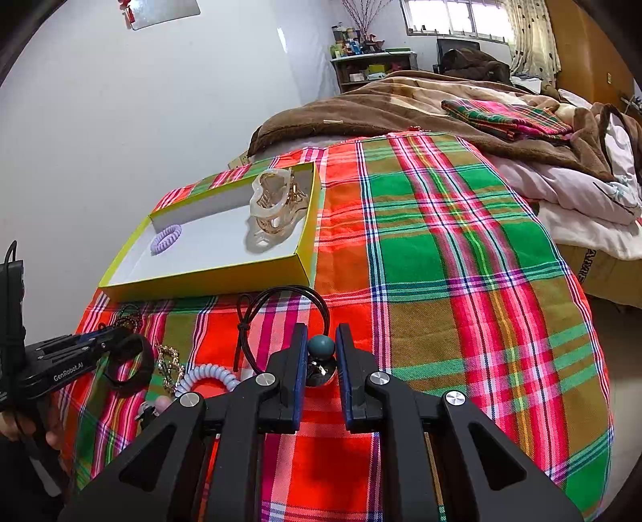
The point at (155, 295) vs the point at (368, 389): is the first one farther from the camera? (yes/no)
yes
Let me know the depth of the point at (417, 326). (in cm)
14.0
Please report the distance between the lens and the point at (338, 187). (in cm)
26.9
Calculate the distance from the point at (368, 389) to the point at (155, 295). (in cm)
22.7
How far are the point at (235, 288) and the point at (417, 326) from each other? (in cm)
13.7
